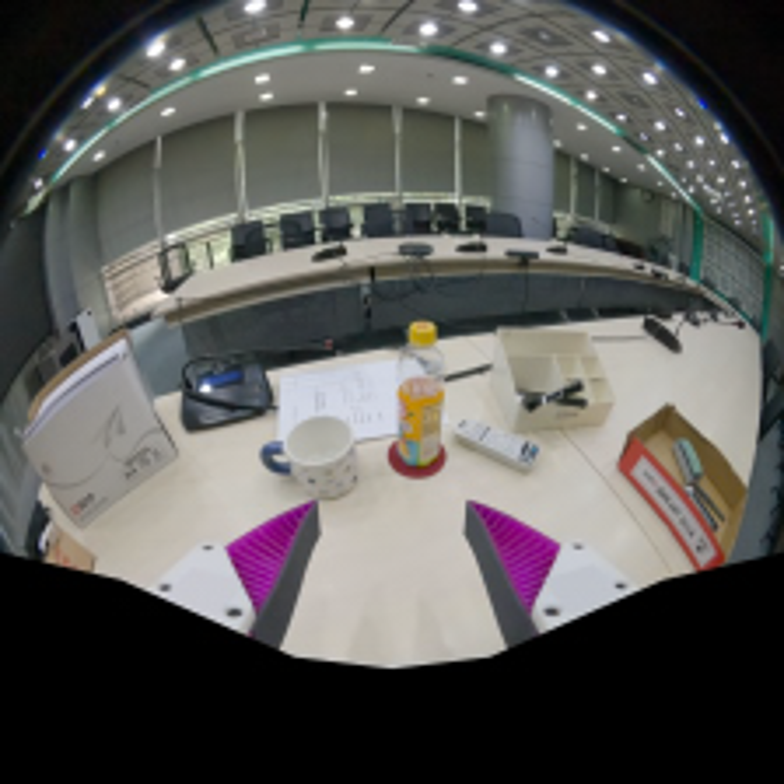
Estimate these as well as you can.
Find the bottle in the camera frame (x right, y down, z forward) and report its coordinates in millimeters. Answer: (33, -29, 346)
